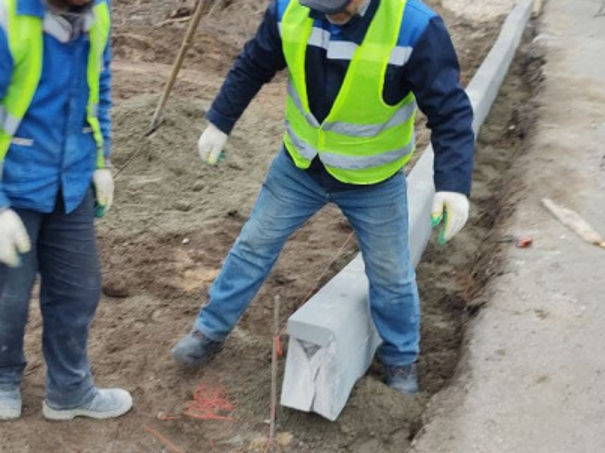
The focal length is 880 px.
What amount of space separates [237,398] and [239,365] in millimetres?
244

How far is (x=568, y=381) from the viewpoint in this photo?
154 inches

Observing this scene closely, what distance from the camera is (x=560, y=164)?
22.4 ft

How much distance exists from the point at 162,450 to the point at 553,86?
715 cm

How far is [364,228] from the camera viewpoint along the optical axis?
3.73 m

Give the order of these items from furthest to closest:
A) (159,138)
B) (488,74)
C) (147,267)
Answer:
(488,74)
(159,138)
(147,267)

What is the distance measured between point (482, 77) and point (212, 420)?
5.42 meters

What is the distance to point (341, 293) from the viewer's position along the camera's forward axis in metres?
3.86

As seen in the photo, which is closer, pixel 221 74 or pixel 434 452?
pixel 434 452

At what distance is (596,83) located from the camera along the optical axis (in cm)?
972

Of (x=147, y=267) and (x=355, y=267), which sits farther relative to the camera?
(x=147, y=267)

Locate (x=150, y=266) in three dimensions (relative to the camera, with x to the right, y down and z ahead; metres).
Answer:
(-0.90, 0.24, 5.16)

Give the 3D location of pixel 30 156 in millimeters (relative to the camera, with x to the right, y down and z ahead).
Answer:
(-938, -242, 2966)

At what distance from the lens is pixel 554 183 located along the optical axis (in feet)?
20.9

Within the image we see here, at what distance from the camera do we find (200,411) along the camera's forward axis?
3.75m

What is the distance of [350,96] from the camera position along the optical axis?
3371 mm

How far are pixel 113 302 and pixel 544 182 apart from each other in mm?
3241

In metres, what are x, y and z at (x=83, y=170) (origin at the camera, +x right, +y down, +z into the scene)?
(-0.80, -0.21, 3.16)

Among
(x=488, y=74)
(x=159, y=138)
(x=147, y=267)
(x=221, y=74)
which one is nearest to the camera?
(x=147, y=267)

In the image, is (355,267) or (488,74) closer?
(355,267)

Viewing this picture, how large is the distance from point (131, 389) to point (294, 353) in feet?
2.81

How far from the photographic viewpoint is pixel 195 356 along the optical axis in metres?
3.94

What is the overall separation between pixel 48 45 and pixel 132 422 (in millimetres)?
1640
